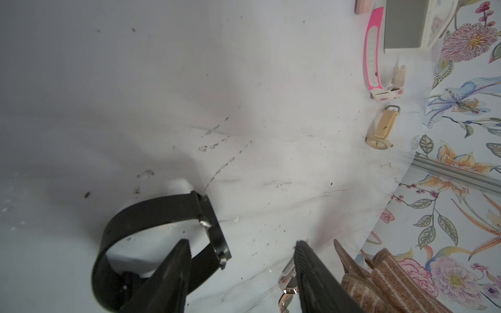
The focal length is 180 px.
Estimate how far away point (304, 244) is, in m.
0.088
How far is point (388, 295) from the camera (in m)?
0.198
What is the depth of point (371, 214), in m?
0.528
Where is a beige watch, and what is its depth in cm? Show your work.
Location: (378, 141)
Edges: (378, 149), (386, 106)
Size in pixels = √((386 − 378)² + (149 − 106)²) = 44 px
Real size ≈ 7.1 cm
Depth = focal length × real size / size in pixels = 180 × 7.1 / 44 = 29.0 cm
